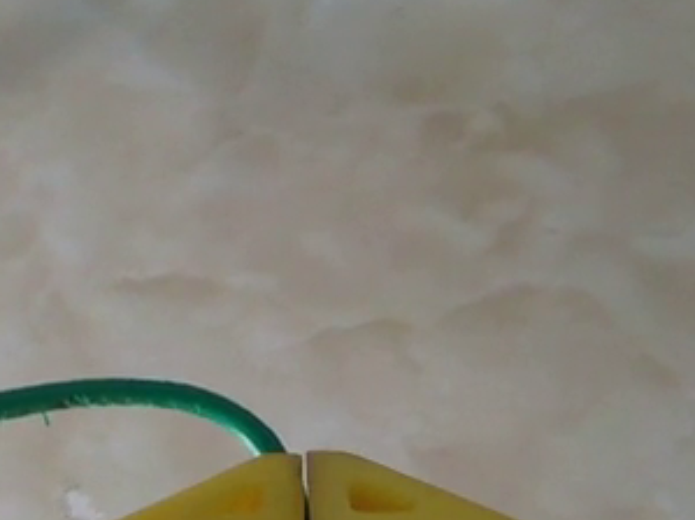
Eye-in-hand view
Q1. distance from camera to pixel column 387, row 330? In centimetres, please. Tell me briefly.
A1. 17.2 cm or so.

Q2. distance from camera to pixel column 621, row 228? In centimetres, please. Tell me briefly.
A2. 16.6 cm or so.

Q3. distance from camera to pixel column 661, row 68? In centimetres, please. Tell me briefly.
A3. 16.4 cm or so.

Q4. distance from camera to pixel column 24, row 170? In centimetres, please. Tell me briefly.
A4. 18.2 cm or so.

